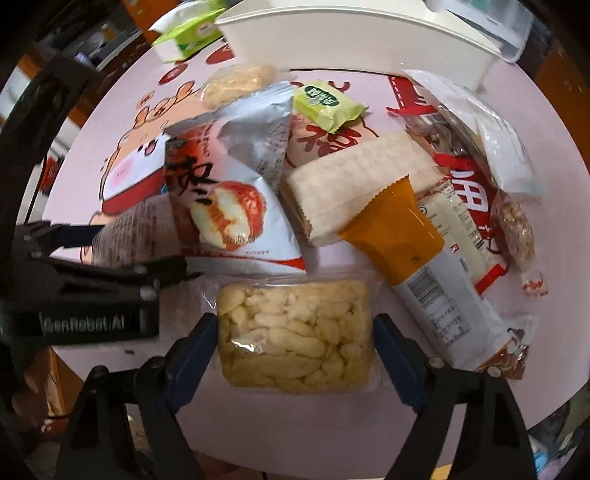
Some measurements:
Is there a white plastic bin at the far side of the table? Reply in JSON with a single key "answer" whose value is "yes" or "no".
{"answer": "yes"}
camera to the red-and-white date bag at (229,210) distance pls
10.5cm
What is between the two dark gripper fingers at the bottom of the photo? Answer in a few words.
A clear-wrapped, pale yellow lumpy snack block
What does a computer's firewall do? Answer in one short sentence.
It monitors network traffic and blocks connections that its rules don't allow.
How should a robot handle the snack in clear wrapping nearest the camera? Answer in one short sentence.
Grip it gently by its sides so that it doesn't get crushed or its wrapper torn.
